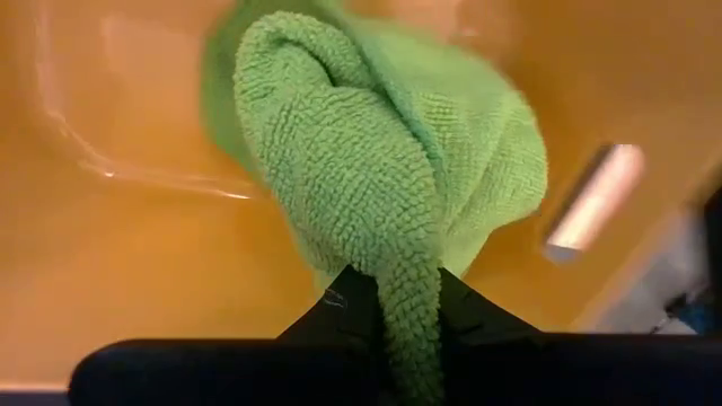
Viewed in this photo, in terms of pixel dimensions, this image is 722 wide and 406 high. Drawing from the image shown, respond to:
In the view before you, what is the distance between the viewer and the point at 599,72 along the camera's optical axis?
15.2 cm

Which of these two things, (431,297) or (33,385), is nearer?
(431,297)

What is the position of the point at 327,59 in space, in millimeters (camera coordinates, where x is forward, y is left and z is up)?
(100, 9, 40)

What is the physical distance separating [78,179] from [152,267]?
0.062 meters

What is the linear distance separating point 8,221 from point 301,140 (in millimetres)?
140

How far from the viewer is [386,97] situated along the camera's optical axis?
0.099 m

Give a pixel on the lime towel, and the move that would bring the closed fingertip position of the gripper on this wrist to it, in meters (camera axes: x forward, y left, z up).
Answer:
(384, 169), offset (-0.024, 0.005, 0.026)

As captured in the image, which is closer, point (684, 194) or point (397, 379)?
point (397, 379)

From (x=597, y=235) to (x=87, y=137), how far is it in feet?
0.824

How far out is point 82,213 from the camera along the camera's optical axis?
0.571ft

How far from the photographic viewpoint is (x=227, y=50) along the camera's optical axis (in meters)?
0.171

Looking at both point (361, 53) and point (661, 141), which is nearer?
point (361, 53)

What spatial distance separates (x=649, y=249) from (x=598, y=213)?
23 mm

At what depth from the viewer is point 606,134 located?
0.507ft

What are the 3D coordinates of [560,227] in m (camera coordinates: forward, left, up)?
(0.174, -0.096, -0.011)

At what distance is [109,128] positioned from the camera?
7.34 inches

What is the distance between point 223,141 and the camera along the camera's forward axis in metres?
0.197

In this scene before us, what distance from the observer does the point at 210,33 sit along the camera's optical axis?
0.558ft
